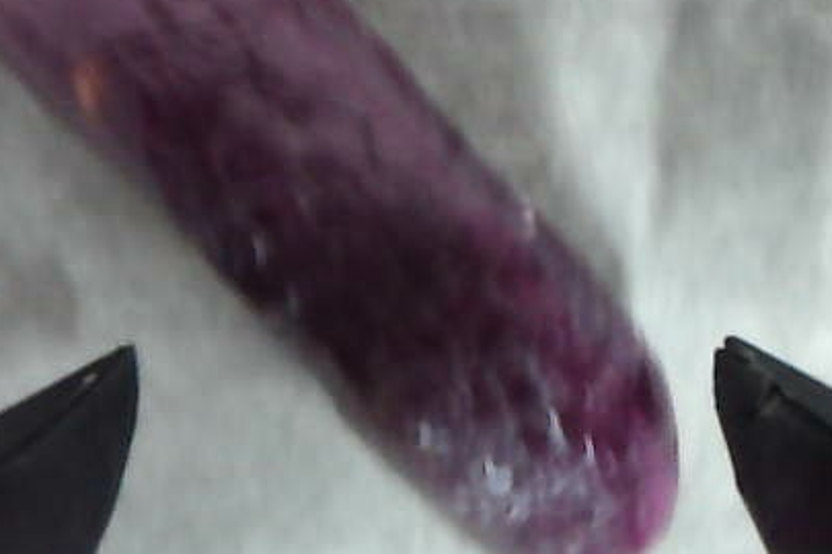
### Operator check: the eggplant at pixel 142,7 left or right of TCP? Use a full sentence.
To line up with the eggplant at pixel 142,7, the gripper must shift left.

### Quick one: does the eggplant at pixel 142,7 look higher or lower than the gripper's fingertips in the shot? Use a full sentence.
In the shot, the eggplant at pixel 142,7 appears higher than the gripper's fingertips.

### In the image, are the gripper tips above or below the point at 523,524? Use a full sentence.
In the image, the gripper tips are above the point at 523,524.

